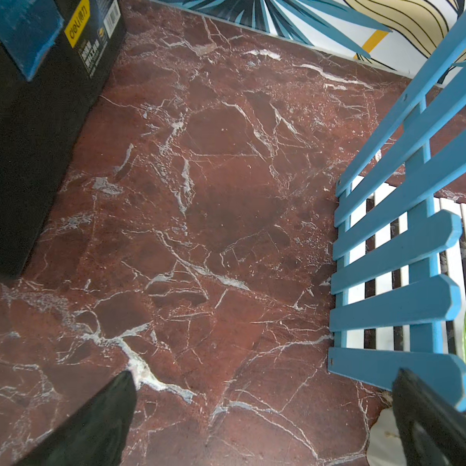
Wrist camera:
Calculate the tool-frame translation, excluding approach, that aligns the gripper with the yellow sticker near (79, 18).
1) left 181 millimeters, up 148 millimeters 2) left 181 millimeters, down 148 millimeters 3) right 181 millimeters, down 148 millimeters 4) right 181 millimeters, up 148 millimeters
1
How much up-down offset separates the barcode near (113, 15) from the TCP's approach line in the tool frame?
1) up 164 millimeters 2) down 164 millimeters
1
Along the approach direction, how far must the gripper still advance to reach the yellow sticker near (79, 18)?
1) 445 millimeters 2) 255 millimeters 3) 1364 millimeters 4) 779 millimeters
2
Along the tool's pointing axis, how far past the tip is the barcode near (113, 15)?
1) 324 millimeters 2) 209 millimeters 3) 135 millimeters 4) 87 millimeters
1
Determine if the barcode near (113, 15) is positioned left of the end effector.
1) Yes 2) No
1
